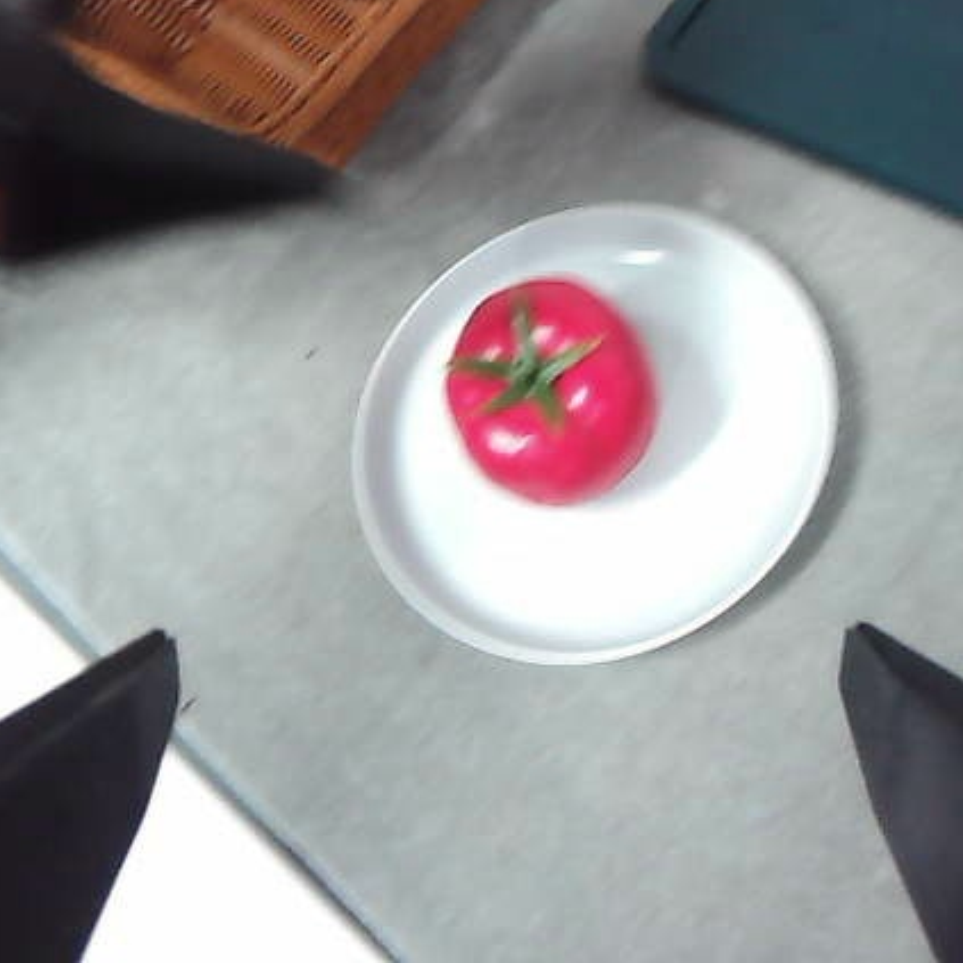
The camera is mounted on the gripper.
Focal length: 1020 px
Question: For the slowest grab of the plate at [720, 488], should the gripper parked at the left or right edge of the picture be used?
Answer: Left

Question: If a grasp were aimed at the exact centre of this view, on which side of the plate at [720, 488] would the gripper close, right or left?
Answer: Left

